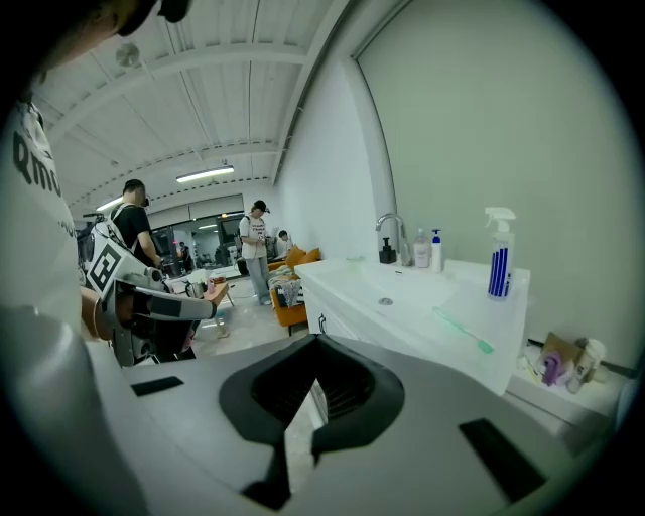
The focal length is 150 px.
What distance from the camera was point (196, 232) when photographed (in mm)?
3641

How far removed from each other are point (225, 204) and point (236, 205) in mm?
328

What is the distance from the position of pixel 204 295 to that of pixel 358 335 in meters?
2.019

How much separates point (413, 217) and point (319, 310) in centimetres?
79.2

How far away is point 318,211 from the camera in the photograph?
1732 millimetres

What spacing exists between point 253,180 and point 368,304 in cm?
464.8

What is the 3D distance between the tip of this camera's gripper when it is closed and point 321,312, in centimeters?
67.1

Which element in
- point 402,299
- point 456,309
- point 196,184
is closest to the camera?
point 456,309

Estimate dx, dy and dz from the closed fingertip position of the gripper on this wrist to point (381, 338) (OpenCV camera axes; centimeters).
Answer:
(13.3, 10.3, 16.8)

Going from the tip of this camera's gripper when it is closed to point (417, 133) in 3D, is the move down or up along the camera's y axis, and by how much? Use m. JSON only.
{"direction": "up", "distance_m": 0.791}

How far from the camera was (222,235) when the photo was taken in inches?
154.02

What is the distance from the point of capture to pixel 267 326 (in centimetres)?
169.5

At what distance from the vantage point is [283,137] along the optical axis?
2119mm

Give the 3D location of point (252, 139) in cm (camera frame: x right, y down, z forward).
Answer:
(-121.2, -220.7, 220.1)

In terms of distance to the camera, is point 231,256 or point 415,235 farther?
point 231,256

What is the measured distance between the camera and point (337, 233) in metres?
1.425

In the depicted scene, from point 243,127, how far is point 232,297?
3.031m

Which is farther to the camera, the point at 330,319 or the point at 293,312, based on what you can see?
the point at 293,312

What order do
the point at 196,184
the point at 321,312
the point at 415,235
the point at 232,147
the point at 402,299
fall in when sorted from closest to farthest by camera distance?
the point at 402,299, the point at 321,312, the point at 415,235, the point at 232,147, the point at 196,184

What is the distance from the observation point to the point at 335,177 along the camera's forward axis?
1.259 meters

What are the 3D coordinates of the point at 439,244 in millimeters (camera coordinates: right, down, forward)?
(471, -64, 500)

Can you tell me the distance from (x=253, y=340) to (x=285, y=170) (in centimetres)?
312.8

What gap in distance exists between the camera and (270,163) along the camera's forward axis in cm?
327.9

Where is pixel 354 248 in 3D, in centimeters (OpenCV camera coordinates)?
(28.3, -9.9, 120.6)

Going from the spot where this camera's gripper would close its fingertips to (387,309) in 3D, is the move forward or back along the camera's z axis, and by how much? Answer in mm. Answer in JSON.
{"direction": "forward", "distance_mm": 496}

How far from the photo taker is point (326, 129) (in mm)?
1184

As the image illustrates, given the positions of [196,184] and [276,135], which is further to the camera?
[196,184]
